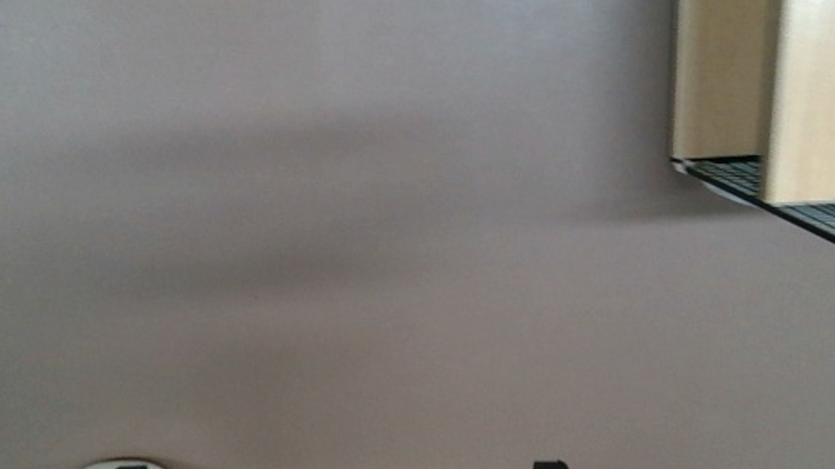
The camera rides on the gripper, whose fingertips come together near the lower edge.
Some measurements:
[INFO] the box at pixel 800,19 offset from gripper (L/R) (inches; count right as positive): 8.9
[INFO] forward distance from fingertips along the gripper's axis to the box at pixel 800,19 (inches): 8.0
